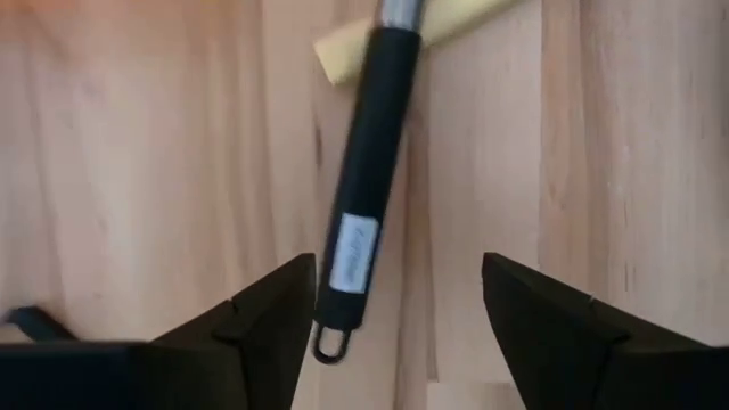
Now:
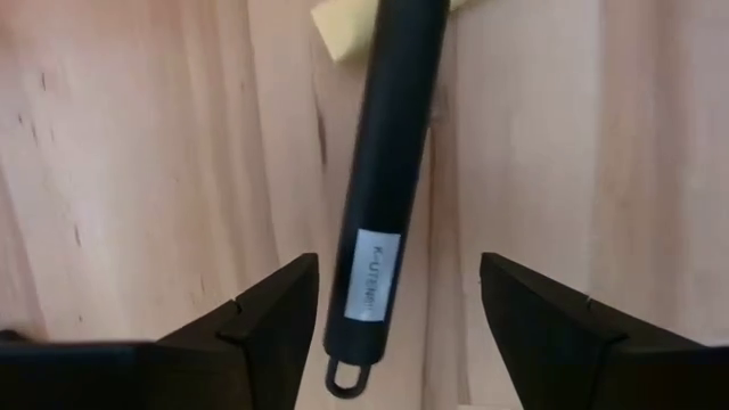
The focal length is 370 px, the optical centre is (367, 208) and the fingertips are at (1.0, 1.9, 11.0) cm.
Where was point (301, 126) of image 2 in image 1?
[301, 137]
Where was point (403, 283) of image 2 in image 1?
[380, 262]
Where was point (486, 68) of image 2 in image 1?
[452, 95]
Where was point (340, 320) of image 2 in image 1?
[326, 291]
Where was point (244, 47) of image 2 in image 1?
[258, 69]
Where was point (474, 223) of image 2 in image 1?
[443, 220]
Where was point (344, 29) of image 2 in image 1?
[339, 59]
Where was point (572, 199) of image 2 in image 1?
[522, 202]
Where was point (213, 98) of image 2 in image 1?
[229, 111]
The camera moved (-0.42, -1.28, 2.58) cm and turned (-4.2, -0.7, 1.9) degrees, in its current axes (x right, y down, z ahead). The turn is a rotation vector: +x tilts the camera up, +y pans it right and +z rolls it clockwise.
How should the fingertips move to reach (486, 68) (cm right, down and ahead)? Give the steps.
In image 1: (452, 95)
Lens distortion: small
Without the rotation = (452, 95) rotated by (4.2, 0.7, -1.9) degrees = (455, 61)
Disparity in x = 455 - 486 = -31 px
Pixels from centre = 455 - 367 = 88 px
Depth = (focal length * move right - pixels from centre * move ahead) / disparity = (370 * (-0.42) - 88 * 2.58) / (-31) = (-155.4 - 227.04) / (-31) = -382.44 / (-31) = 12.3 cm
Right of the camera = (x - centre x) * depth / focal length = (486 - 367) * 12.3 / 370 = 4.0 cm
Down from the camera = (y - centre y) * depth / focal length = (68 - 208) * 12.3 / 370 = -4.7 cm
Offset = (right, down, depth) - fingertips = (4.0, -4.7, 12.3) - (1.0, 1.9, 11.0) = (3.0, -6.6, 1.3) cm
Between the fingers? no
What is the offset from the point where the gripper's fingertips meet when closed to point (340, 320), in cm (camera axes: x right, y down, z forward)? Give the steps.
In image 1: (326, 291)
Lens distortion: small
Without the rotation = (326, 291) rotated by (4.2, 0.7, -1.9) degrees = (333, 264)
Disparity in y = 264 - 320 = -56 px
Pixels from centre = 264 - 208 = 56 px
Depth = (focal length * move down - pixels from centre * move ahead) / disparity = (370 * (-1.28) - 56 * 2.58) / (-56) = (-473.6 - 144.48) / (-56) = -618.08 / (-56) = 11.0 cm
Right of the camera = (x - centre x) * depth / focal length = (340 - 367) * 11.0 / 370 = -0.8 cm
Down from the camera = (y - centre y) * depth / focal length = (320 - 208) * 11.0 / 370 = 3.3 cm
Offset = (right, down, depth) - fingertips = (-0.8, 3.3, 11.0) - (1.0, 1.9, 11.0) = (-1.8, 1.4, 0.0) cm
Between the fingers? maybe
